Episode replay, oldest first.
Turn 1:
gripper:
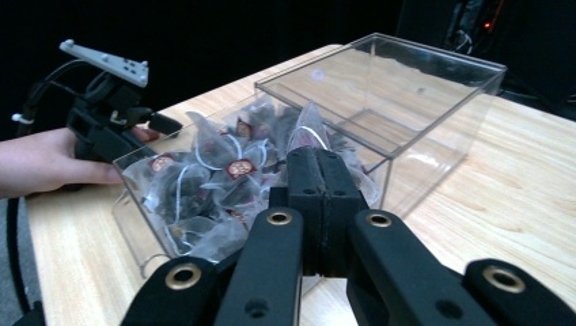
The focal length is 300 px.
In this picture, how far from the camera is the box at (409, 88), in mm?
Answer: 367 mm
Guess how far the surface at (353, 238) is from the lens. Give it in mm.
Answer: 74 mm
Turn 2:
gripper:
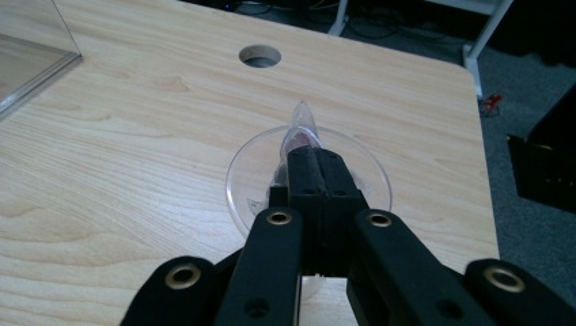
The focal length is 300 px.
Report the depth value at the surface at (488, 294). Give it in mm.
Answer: 53 mm
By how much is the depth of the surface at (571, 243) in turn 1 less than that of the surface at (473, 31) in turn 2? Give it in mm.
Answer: 1464 mm
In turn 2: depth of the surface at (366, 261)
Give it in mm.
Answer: 66 mm
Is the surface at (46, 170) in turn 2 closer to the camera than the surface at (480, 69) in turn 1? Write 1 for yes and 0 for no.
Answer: 1
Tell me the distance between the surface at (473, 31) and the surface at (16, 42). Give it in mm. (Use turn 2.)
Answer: 2089 mm
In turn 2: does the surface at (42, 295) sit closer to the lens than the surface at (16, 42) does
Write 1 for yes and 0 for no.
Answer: 1
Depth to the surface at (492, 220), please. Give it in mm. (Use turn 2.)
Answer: 231 mm
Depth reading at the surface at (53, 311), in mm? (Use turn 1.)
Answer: 240 mm
